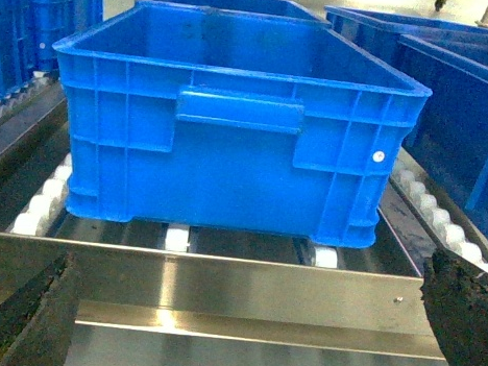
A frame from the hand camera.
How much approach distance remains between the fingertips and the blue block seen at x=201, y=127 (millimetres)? 256 mm or so.
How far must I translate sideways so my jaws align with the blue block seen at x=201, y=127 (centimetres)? Estimate: 2.0 cm left.
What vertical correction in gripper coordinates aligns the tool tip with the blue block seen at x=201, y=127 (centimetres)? It's 7.0 cm down.
